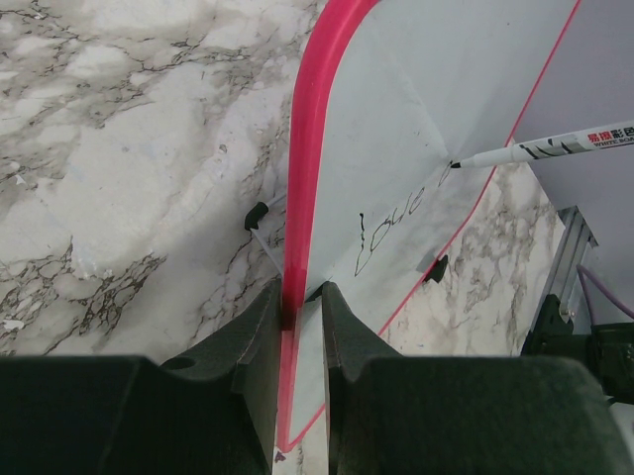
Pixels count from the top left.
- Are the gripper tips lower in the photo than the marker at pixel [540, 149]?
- Yes.
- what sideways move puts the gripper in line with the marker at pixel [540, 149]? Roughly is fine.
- Roughly 4 inches right.
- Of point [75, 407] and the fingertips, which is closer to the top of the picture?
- The fingertips are nearer the top of the picture than point [75, 407].
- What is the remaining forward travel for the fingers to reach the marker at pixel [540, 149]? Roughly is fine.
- About 3 inches along the axis.
